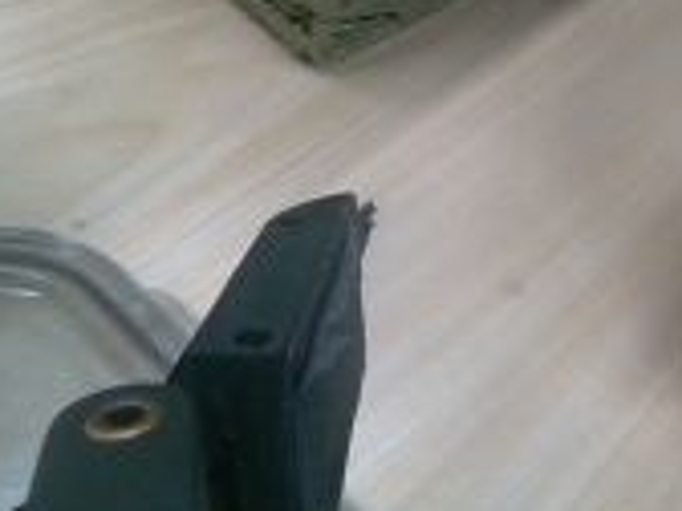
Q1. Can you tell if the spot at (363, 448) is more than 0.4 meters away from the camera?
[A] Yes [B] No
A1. B

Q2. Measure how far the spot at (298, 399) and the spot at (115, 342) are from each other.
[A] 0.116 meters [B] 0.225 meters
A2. A

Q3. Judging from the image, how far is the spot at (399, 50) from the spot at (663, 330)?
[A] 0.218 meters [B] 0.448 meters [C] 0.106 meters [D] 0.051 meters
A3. C

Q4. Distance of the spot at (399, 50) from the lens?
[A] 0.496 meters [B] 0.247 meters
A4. B

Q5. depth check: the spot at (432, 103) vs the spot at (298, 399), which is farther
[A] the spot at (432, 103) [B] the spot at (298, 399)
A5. A

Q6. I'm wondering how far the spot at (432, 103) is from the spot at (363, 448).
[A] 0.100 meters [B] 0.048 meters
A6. A

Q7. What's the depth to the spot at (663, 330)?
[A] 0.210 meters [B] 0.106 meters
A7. A

